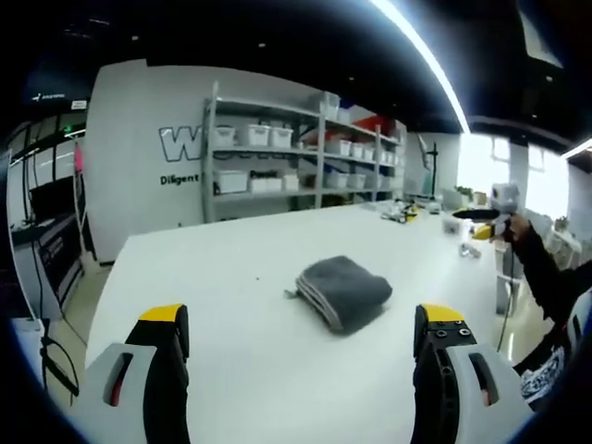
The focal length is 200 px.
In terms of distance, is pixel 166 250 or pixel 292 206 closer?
pixel 166 250

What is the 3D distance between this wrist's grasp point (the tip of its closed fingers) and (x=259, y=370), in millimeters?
231

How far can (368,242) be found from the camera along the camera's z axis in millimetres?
806

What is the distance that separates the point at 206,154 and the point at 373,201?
3066 mm

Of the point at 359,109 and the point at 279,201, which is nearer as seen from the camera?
the point at 279,201

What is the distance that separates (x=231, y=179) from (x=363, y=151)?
7.704ft

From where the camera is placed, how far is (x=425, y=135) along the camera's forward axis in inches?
180.66

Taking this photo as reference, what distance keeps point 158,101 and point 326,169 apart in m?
3.044

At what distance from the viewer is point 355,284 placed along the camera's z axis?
0.390 meters

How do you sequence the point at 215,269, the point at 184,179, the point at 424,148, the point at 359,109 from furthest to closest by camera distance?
the point at 359,109, the point at 184,179, the point at 424,148, the point at 215,269

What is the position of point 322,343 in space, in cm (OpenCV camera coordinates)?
(4.2, 22.4, 30.9)

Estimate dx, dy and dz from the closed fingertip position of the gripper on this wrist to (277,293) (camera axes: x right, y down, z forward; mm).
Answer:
(-51, 127, 335)

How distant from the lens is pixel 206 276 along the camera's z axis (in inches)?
19.74

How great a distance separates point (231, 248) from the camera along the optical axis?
2.302 feet

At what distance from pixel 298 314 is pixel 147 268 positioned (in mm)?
503

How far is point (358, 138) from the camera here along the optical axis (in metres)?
3.763

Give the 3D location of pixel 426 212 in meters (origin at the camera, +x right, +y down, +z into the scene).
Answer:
(1.025, -0.073, 1.342)

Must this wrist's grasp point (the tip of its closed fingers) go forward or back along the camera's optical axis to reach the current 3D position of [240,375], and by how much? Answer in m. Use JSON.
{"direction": "forward", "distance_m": 0.104}

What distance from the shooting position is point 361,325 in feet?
1.157

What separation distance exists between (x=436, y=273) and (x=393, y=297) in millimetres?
242

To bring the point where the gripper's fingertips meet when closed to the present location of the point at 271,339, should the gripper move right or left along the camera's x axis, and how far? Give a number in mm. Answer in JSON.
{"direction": "left", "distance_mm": 50}

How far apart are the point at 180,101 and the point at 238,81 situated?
2.912 feet

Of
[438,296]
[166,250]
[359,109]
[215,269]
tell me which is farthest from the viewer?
[359,109]

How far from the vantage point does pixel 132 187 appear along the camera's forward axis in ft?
5.698

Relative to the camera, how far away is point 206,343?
0.279 m

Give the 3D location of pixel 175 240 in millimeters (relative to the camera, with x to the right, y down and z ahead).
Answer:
(-540, 81, 729)

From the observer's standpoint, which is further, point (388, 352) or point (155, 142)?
point (155, 142)
